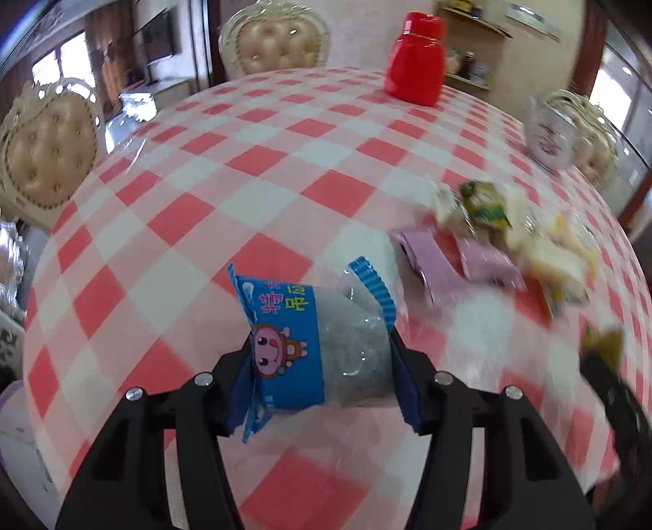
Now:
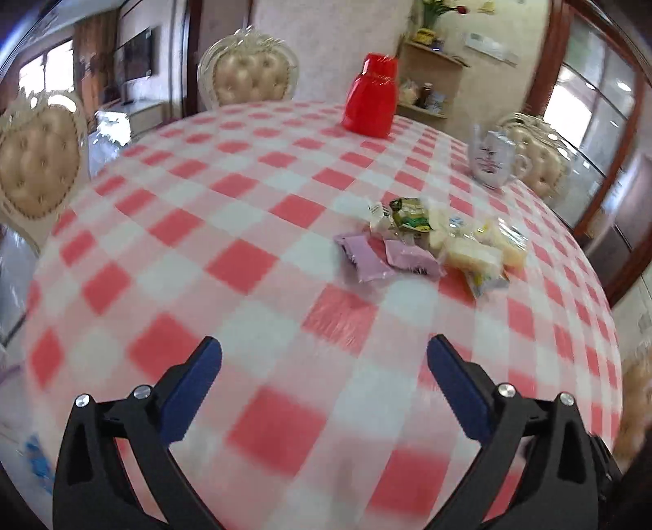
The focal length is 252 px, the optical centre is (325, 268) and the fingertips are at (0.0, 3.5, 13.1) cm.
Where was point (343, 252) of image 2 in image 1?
[402, 254]
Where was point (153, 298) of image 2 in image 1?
[146, 318]
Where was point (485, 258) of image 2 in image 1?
[568, 267]
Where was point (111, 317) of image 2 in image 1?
[102, 339]
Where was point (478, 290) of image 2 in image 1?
[556, 307]
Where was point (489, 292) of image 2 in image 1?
[565, 310]
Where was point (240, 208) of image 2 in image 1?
[264, 188]
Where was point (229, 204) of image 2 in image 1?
[251, 184]
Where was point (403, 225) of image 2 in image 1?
[478, 218]
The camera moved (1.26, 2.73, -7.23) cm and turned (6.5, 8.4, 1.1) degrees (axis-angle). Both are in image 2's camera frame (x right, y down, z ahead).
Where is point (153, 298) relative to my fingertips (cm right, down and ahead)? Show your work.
In image 1: (146, 318)
Lens distortion: significant, but it mostly cancels in the depth
Without the rotation = (146, 318) rotated by (-6.5, -8.4, -1.1) degrees = (77, 362)
Shift in x = 77 - 153 = -76 px
Pixels from centre = 77 - 325 = -248 px
Depth = (focal length * move right - pixels from centre * move ahead) / shift = (252 * 1.26 - (-248) * (-7.23)) / (-76) = (317.52 - 1793.04) / (-76) = -1475.52 / (-76) = 19.4 cm
Right of the camera ~ -16.1 cm
Down from the camera ~ 2.8 cm
Offset = (right, down, depth) - fingertips = (-16.1, 2.8, 19.4) - (0.0, 3.5, 13.1) = (-16.1, -0.7, 6.3) cm
Between the fingers? no
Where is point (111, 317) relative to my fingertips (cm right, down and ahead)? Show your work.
In image 1: (102, 339)
Lens distortion: too large to triangulate
Depth ~ 17.1 cm
Right of the camera ~ -20.3 cm
Down from the camera ~ 4.7 cm
Offset = (right, down, depth) - fingertips = (-20.3, 4.7, 17.1) - (0.0, 3.5, 13.1) = (-20.3, 1.2, 4.0) cm
Between the fingers? no
